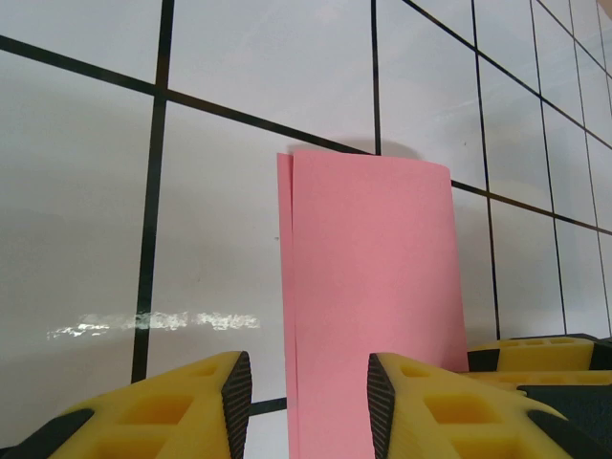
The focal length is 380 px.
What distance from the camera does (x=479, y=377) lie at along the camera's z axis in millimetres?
155

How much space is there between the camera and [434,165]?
20.3 centimetres

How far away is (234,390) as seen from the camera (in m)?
0.078

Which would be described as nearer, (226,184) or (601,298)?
(226,184)

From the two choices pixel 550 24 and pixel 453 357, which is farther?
pixel 550 24

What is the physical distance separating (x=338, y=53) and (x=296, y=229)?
0.283ft

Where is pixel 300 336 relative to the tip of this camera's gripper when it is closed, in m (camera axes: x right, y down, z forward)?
(-0.003, 0.004, 0.045)

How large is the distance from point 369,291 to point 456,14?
19.8 cm

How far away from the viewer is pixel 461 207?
0.216m

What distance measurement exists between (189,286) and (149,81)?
0.065 meters

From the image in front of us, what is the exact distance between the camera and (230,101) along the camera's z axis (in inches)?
5.29

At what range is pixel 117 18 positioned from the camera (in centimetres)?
11.4

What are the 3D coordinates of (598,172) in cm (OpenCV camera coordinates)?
(29.6, -6.0, 37.7)

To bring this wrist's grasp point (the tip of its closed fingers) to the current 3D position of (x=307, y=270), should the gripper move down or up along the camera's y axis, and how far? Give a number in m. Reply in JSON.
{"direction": "up", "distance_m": 0.020}

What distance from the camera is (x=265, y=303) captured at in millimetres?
132

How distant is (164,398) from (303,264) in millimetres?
80

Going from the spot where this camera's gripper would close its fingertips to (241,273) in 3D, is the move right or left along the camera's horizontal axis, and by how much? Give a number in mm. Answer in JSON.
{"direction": "left", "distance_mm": 23}

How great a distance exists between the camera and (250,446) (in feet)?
0.403

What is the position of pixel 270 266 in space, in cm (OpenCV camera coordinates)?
(-1.2, 1.2, 13.5)

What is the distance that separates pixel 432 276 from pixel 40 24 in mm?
181

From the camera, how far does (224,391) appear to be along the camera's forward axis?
70 millimetres

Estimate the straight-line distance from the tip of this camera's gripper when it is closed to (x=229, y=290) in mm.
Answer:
43

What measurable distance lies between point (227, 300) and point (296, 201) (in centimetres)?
4.7

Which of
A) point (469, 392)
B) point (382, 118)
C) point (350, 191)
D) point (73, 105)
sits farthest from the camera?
point (382, 118)

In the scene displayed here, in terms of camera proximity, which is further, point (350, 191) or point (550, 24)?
point (550, 24)

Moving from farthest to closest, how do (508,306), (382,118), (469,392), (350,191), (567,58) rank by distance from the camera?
(567,58) > (508,306) > (382,118) > (350,191) > (469,392)

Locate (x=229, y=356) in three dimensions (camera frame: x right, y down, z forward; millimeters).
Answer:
(-17, 28, 86)
